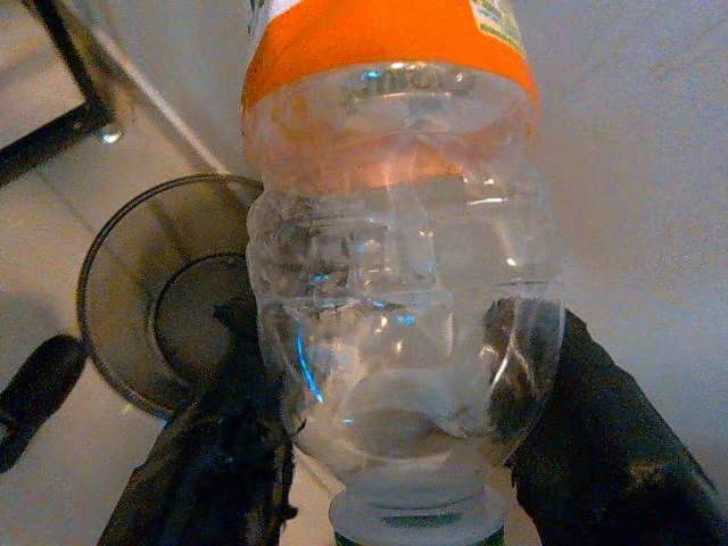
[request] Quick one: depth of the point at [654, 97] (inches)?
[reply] 6.3 inches
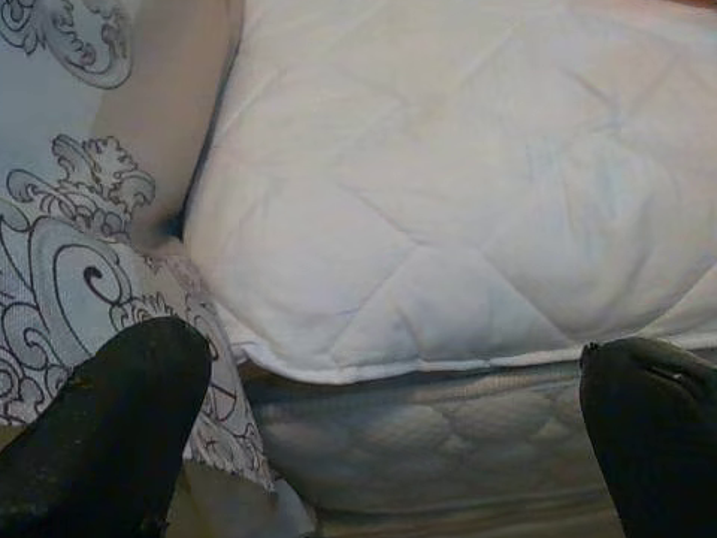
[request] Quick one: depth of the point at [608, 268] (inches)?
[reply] 14.2 inches
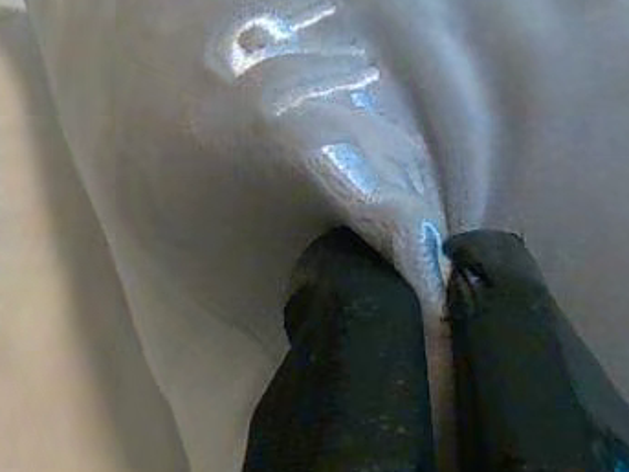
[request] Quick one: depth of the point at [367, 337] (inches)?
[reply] 2.7 inches
